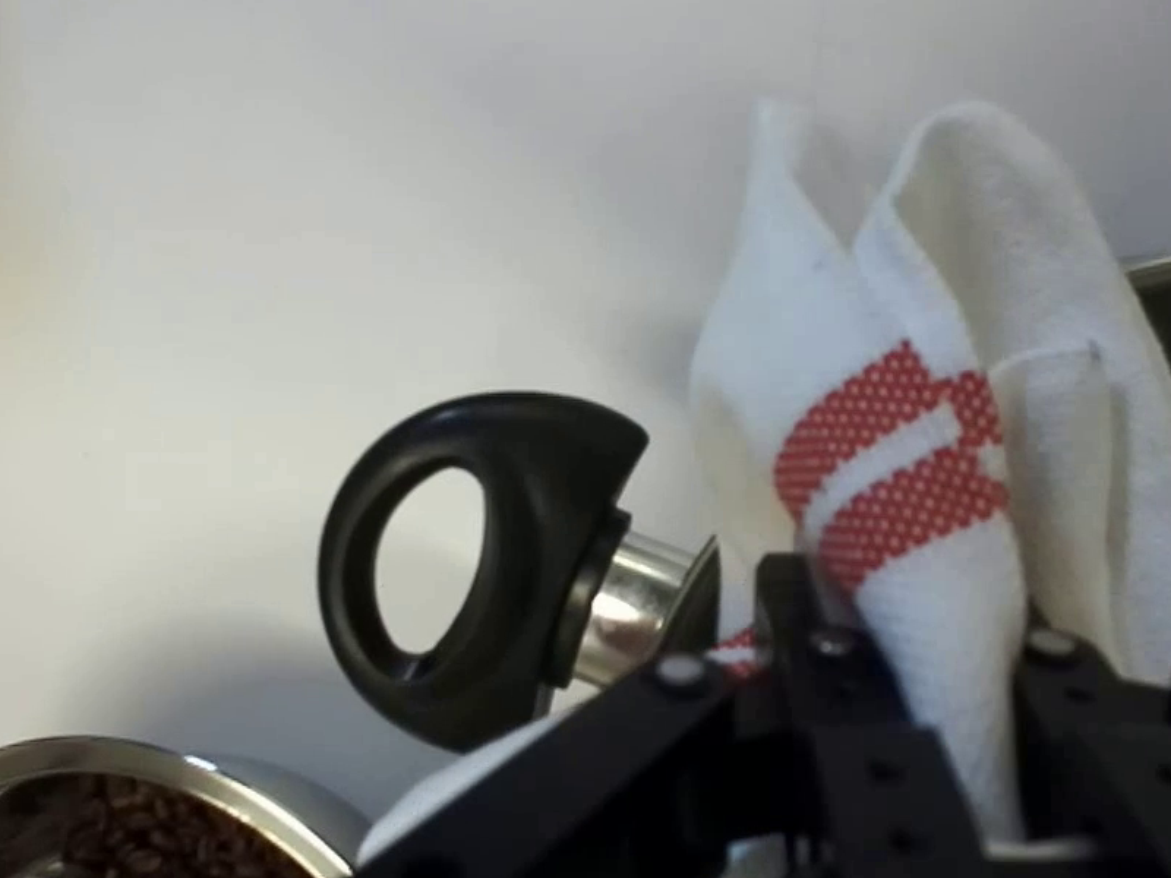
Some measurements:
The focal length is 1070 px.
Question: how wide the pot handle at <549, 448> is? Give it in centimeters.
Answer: Something like 5.7 cm.

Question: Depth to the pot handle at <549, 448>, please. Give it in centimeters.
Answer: Looks like 21.8 cm.

